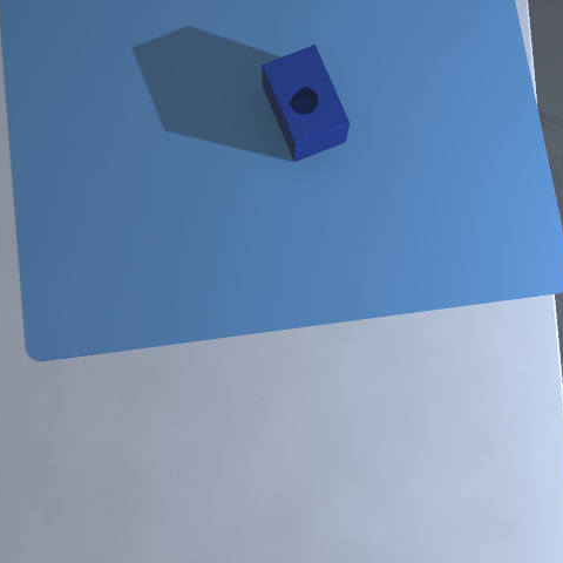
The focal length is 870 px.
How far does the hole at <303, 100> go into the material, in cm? 2 centimeters
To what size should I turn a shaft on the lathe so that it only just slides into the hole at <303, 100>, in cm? 2 centimeters
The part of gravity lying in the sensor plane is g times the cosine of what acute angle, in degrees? 79 degrees
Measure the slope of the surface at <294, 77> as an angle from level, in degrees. 0 degrees
